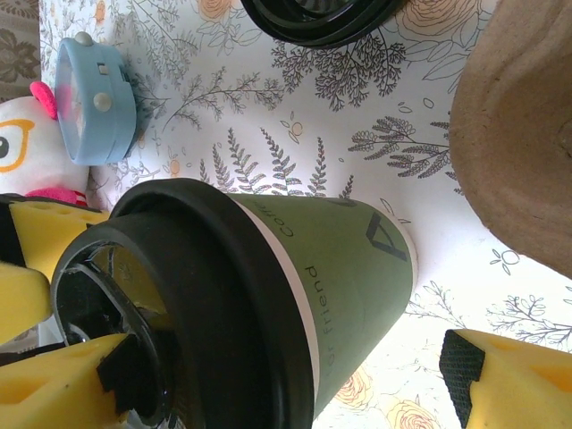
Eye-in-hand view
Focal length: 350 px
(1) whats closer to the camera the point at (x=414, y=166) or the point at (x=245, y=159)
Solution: The closer one is the point at (x=414, y=166).
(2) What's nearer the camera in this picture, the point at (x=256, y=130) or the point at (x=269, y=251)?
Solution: Pretty sure it's the point at (x=269, y=251).
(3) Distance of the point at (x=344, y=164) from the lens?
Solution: Approximately 179 mm.
